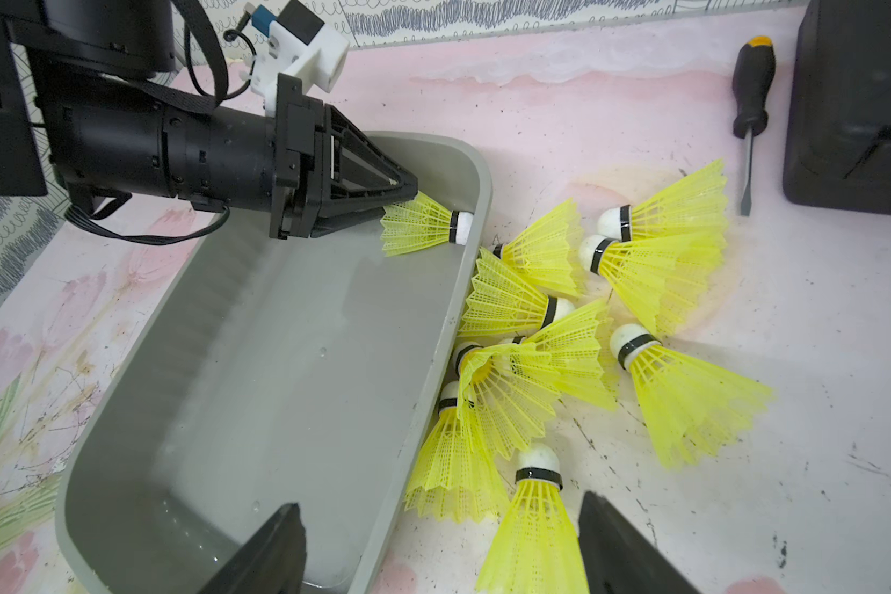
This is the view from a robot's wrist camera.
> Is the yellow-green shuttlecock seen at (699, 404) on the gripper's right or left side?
right
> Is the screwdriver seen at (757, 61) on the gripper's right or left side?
right
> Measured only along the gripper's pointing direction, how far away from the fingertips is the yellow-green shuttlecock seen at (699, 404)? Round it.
8 centimeters
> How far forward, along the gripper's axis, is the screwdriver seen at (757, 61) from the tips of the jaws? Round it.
28 centimeters
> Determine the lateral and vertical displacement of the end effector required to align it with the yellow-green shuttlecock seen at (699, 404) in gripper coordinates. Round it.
right by 13 centimeters and down by 3 centimeters
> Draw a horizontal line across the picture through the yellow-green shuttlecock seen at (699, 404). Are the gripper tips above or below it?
below
